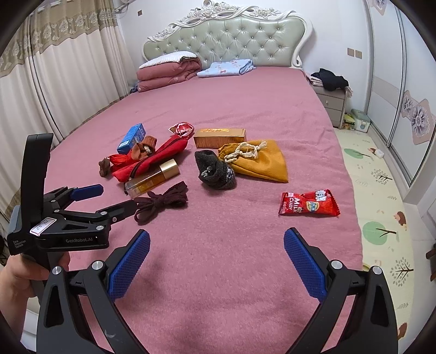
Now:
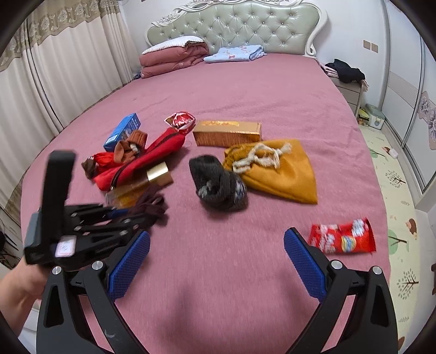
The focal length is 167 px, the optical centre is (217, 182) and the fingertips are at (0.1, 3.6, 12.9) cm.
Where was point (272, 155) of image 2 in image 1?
[252, 150]
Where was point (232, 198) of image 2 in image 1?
[225, 178]
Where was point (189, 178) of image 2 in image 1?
[192, 169]
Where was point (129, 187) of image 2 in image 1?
[145, 177]
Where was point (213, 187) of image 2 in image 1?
[211, 170]
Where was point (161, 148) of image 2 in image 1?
[170, 148]
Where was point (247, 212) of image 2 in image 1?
[235, 189]
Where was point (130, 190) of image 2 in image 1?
[147, 179]
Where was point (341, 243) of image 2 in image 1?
[306, 205]
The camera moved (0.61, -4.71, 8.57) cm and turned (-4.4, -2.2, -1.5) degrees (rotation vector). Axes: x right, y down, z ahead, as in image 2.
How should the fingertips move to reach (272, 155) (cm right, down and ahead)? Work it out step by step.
Same point in image 1: (252, 150)
Lens distortion: small
Corrected for the turn = (252, 150) rotated by (4.4, 2.2, 1.5) degrees = (260, 137)
Disparity in y = 137 − 155 = -18 px
Pixels from centre = 137 − 182 = -45 px
Depth = (focal length × move down − pixels from centre × move ahead) ÷ disparity = (167 × (-4.71) − (-45) × 8.57) ÷ (-18) = (-786.57 − (-385.65)) ÷ (-18) = -400.92 ÷ (-18) = 22.3 cm
Right of the camera ≈ 7.7 cm
Down from the camera ≈ -3.9 cm
From the fingertips = (right, down, depth) − fingertips = (7.7, -3.9, 22.3) − (0.1, 3.6, 12.9) = (7.6, -7.5, 9.4) cm
Would closing now pinch that exact spot? no
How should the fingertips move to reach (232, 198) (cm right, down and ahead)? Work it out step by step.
Same point in image 1: (225, 178)
Lens distortion: small
Corrected for the turn = (225, 178) rotated by (4.4, 2.2, 1.5) degrees = (232, 165)
Disparity in y = 165 − 198 = -33 px
Pixels from centre = 165 − 182 = -17 px
Depth = (focal length × move down − pixels from centre × move ahead) ÷ disparity = (167 × (-4.71) − (-17) × 8.57) ÷ (-33) = (-786.57 − (-145.69)) ÷ (-33) = -640.88 ÷ (-33) = 19.4 cm
Right of the camera = (x − centre x) × depth ÷ focal length = (232 − 217) × 19.4 ÷ 167 = 1.7 cm
Down from the camera = (y − centre y) × depth ÷ focal length = (198 − 182) × 19.4 ÷ 167 = 1.9 cm
From the fingertips = (right, down, depth) − fingertips = (1.7, 1.9, 19.4) − (0.1, 3.6, 12.9) = (1.6, -1.7, 6.5) cm
Would closing now pinch that exact spot? no
